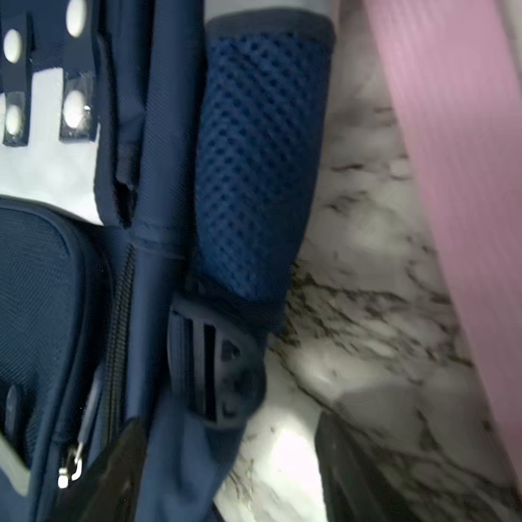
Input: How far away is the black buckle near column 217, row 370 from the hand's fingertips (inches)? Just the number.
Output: 1
